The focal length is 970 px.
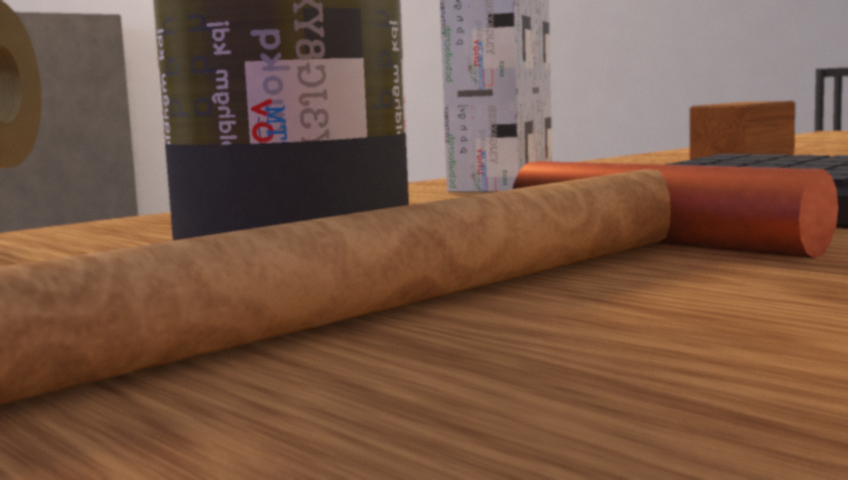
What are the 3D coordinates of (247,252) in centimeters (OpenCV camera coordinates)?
(-3.7, 0.3, 20.5)

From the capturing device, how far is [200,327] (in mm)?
195

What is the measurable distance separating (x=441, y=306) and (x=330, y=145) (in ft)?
0.307

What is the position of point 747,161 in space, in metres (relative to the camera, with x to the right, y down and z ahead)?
(0.147, -0.036, 0.442)

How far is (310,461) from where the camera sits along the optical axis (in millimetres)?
147

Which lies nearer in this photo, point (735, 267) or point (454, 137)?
point (735, 267)

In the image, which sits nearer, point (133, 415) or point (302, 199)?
point (133, 415)

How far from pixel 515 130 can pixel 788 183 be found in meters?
0.230

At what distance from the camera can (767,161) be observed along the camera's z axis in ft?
1.436

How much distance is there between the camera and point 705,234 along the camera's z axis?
0.308 m

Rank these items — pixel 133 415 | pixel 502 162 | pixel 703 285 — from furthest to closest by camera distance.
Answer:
pixel 502 162, pixel 703 285, pixel 133 415

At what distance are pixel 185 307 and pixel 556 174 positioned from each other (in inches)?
7.40

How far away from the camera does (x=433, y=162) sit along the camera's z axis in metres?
3.668

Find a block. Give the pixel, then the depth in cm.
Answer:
(742, 128), 61.6 cm

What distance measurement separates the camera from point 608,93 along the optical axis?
12.381 ft

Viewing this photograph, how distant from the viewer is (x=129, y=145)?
316.5cm

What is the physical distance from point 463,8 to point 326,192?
218mm

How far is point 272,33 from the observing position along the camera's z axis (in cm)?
31.0
